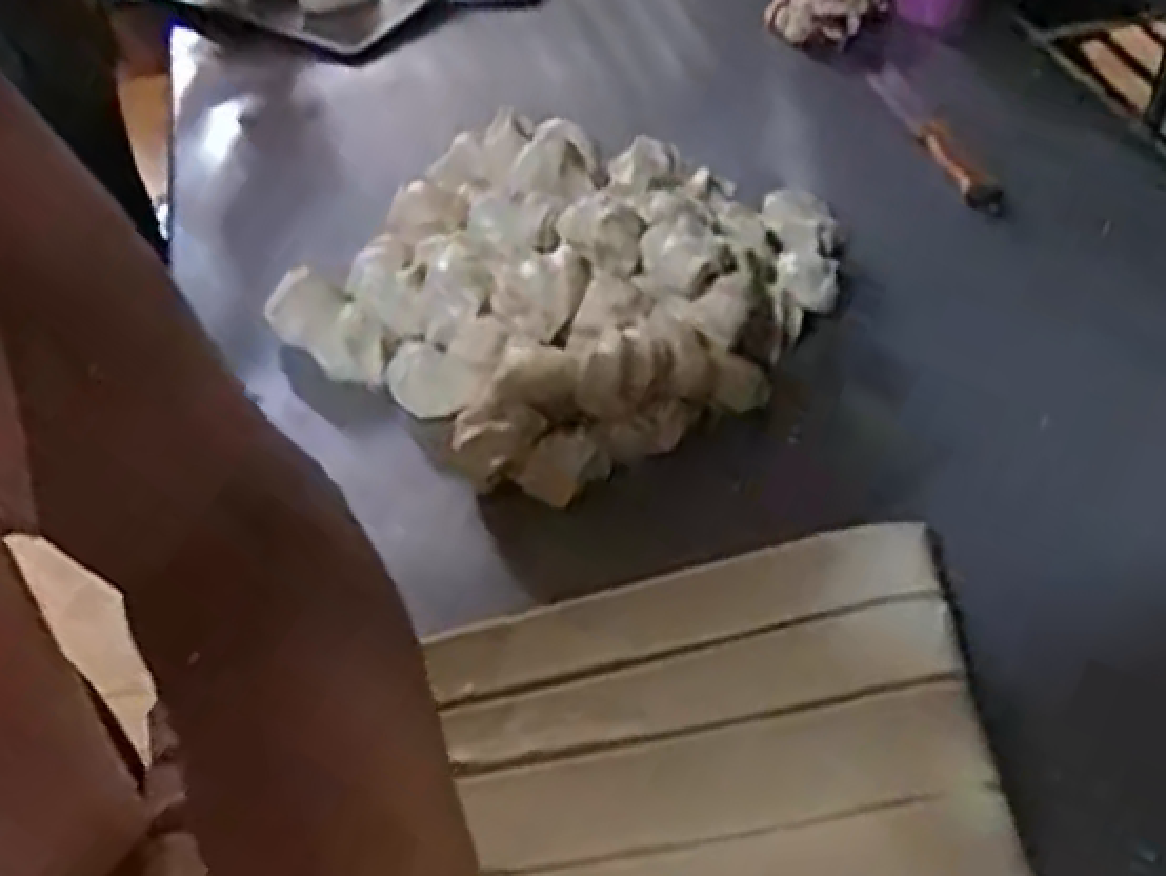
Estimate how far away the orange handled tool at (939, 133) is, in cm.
104.6
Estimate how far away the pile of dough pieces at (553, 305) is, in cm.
87.1
